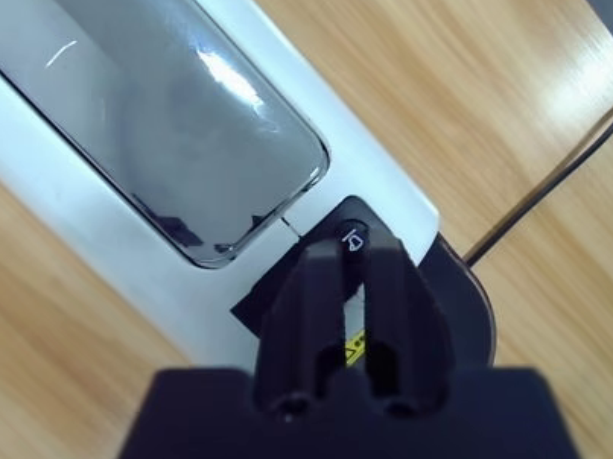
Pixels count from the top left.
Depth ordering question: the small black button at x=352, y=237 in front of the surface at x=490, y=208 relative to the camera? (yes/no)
Yes.
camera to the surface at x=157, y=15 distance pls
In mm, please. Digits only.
129
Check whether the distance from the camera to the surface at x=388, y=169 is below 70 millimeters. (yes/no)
No.
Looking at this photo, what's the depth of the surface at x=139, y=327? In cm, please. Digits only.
32.7
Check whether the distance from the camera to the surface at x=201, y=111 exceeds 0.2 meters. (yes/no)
No.
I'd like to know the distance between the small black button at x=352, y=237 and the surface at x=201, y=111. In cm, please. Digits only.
5.3
